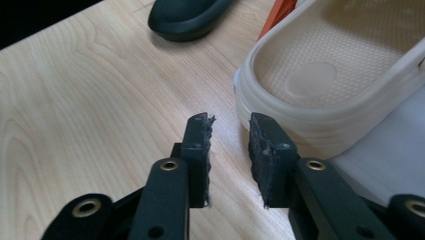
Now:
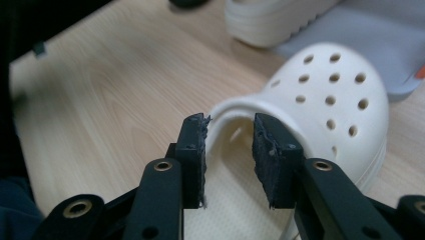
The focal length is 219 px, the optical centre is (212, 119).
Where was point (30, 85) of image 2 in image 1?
out of view
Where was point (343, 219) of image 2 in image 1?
on the gripper
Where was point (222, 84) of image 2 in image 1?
[219, 216]
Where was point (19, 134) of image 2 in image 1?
out of view
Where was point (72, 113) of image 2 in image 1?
out of view
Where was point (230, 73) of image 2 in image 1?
[235, 191]
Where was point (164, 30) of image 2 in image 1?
[137, 75]
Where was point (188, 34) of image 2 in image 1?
[173, 89]
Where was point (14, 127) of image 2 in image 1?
out of view
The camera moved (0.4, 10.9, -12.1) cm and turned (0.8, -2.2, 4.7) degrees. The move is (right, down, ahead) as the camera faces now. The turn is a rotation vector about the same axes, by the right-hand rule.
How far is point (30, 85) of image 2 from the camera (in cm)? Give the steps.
In image 1: out of view, so can't triangulate
Depth ≈ 35.9 cm
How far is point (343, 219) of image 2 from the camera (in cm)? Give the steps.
In image 1: it moves with the camera, so can't triangulate
Depth ≈ 5.0 cm
